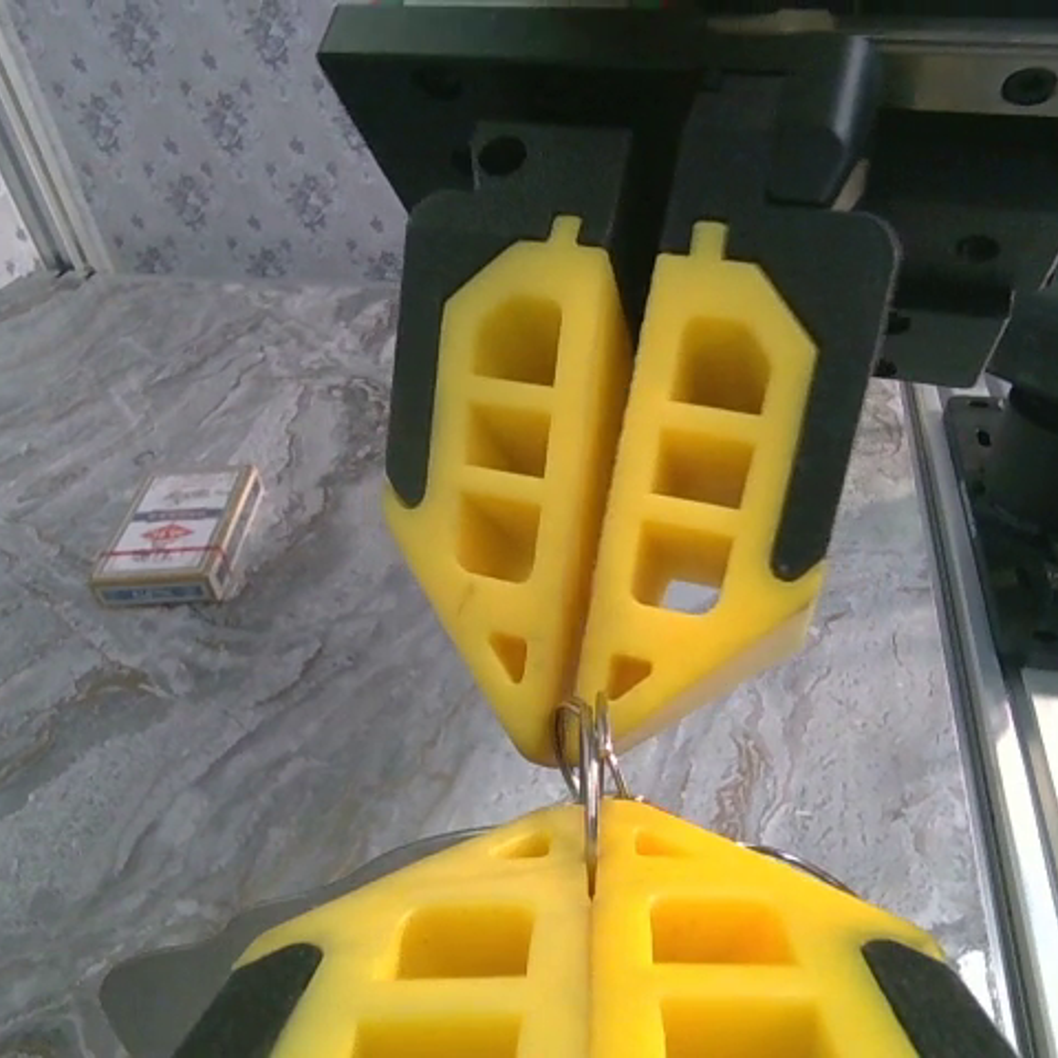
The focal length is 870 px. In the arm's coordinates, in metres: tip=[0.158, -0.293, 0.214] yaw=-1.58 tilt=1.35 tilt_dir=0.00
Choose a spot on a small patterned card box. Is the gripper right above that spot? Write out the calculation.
Small patterned card box: at (181, 538)
Spot straight below the gripper: below the picture
Gap right in the picture ~ -0.205 m
Gap up in the picture ~ 0.273 m
Picture right, in the arm's axes = (cos(yaw), sin(yaw)) = (cos(-1.58), sin(-1.58)) = (-0.009, -1.000)
Picture up, in the arm's axes = (-sin(yaw), cos(yaw)) = (1.000, -0.009)
Move = gap right * picture right + gap up * picture up = -0.205 * (-0.009, -1.000) + 0.273 * (1.000, -0.009) = (0.275, 0.203) m
Goal = tip + move = (0.158, -0.293) + (0.275, 0.203) = (0.433, -0.090) m
Distance to move = sqrt(0.275**2 + 0.203**2) = 0.342 m
Lined up (within 0.02 m)? 0.342 >= 0.02, so no
